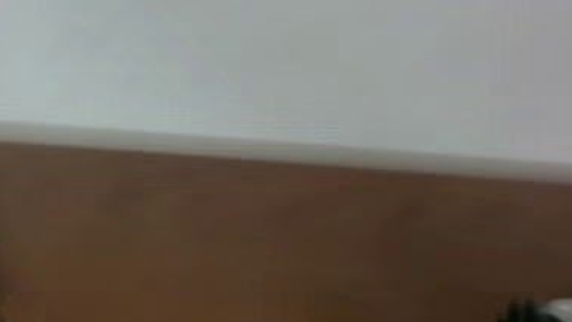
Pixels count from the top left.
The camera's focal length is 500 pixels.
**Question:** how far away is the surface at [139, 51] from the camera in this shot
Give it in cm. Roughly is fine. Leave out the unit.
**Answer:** 58

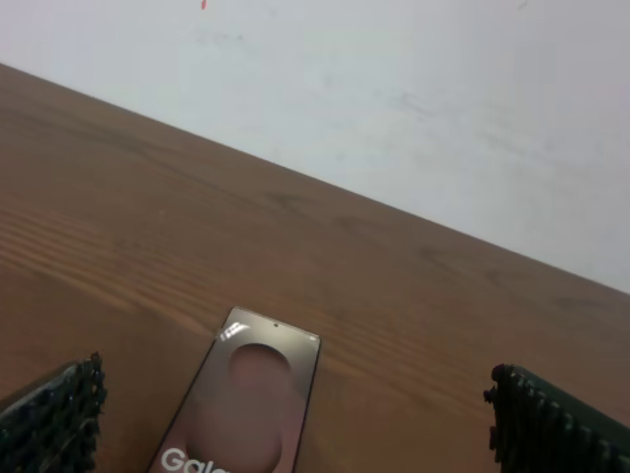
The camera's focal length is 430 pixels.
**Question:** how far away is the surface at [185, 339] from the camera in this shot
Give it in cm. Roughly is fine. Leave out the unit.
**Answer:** 31

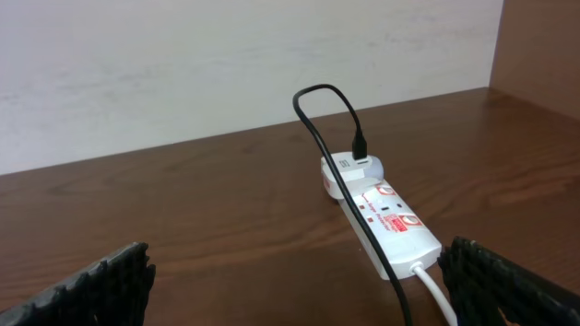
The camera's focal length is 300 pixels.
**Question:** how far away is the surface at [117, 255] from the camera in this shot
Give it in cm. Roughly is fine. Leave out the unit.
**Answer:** 9

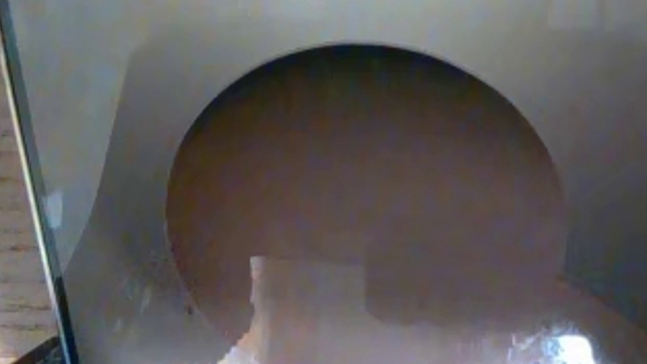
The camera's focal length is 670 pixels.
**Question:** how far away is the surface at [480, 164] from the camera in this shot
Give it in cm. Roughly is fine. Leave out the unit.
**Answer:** 8

